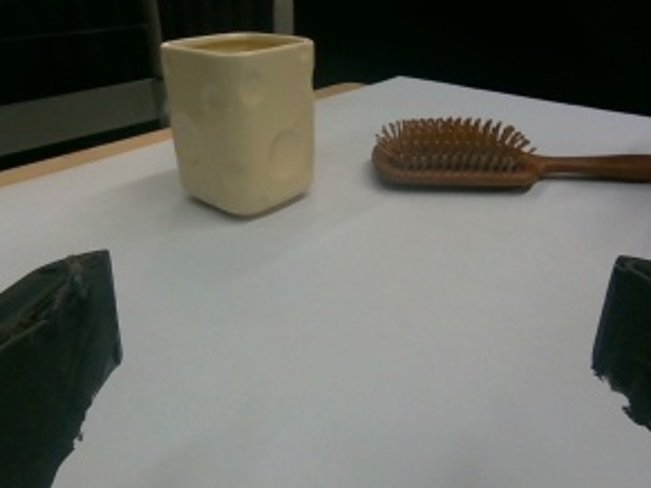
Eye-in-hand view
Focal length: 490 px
In this picture, how far from the camera is the cup seen at [240, 119]? Answer in a sentence.
The camera is 29.9 centimeters from the cup seen at [240, 119].
Can you estimate how wide the cup seen at [240, 119] actually is? Answer in a sentence.
My estimate is 9.9 centimeters.
How far apart are the cup seen at [240, 119] and the brush seen at [497, 157] in real space, point to point? Tell me briefly.
Estimated: 20.2 centimeters.
